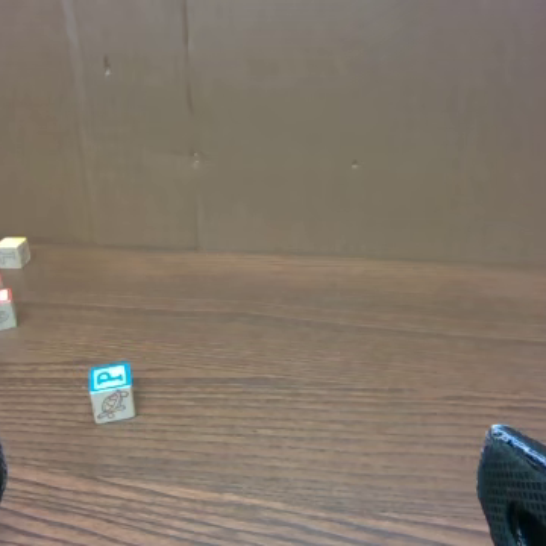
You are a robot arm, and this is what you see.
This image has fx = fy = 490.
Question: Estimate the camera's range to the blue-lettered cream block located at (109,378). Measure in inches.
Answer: In camera coordinates, the blue-lettered cream block located at (109,378) has a depth of 14.4 in.

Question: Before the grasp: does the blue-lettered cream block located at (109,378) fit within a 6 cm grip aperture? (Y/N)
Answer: Y

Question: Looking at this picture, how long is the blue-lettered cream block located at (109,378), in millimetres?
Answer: The overall length of the blue-lettered cream block located at (109,378) works out to 42 mm.

